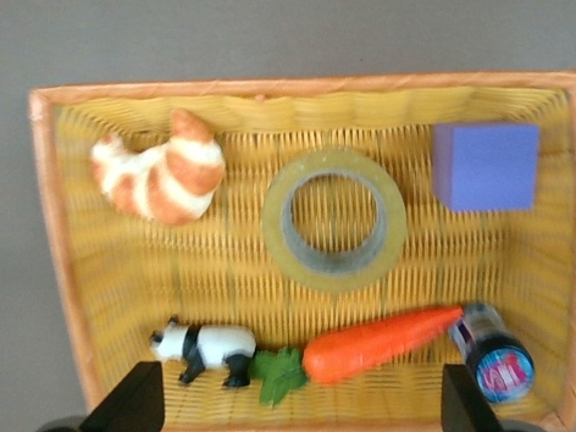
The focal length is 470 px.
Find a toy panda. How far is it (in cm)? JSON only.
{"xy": [208, 347], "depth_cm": 40.1}
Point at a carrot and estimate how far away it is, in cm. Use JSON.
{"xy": [337, 354], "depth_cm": 39.9}
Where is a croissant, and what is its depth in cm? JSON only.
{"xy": [164, 183], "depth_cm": 35.1}
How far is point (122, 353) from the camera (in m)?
0.401
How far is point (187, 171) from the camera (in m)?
0.349
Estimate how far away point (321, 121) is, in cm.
37.6
